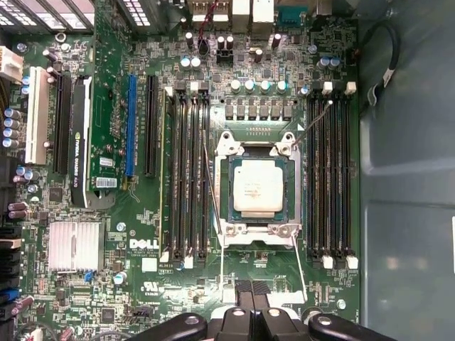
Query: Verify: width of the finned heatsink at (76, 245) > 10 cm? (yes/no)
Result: No.
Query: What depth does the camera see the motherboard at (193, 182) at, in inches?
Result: 9.8 in.
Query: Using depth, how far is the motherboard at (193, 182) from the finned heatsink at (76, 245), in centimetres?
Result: 11.3 cm.
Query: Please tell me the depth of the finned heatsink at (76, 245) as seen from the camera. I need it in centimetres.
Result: 23.9 cm.
